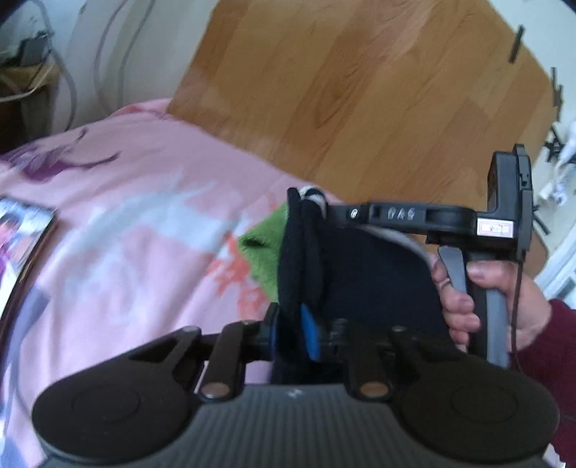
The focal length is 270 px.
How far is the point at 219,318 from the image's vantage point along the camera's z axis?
0.17 m

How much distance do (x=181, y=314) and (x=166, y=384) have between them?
0.373ft

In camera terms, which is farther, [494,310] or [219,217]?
[219,217]

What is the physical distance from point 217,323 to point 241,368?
0.11m

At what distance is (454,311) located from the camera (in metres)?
0.16

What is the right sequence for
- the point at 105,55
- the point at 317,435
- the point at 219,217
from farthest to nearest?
the point at 105,55, the point at 219,217, the point at 317,435

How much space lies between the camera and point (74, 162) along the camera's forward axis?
0.656ft

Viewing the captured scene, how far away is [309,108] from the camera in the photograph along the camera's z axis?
44.0 centimetres

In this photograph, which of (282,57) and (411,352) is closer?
(411,352)

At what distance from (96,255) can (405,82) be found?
51.5cm

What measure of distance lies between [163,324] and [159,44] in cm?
53.0

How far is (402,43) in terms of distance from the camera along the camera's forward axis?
345 millimetres

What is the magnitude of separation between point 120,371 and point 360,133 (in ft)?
1.64

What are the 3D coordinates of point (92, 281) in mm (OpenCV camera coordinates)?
(-133, 24, 138)

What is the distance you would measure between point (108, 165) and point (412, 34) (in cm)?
51.7

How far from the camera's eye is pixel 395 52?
0.36 metres

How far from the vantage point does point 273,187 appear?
1.288 ft

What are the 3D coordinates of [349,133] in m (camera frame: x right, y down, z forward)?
(0.101, -0.209, 0.460)

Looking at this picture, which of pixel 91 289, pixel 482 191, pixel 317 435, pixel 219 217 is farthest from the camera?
pixel 482 191

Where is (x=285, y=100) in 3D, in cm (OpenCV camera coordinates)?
(-1.6, -26.3, 43.3)

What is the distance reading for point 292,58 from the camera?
38.7 cm

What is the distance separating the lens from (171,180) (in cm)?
26.9
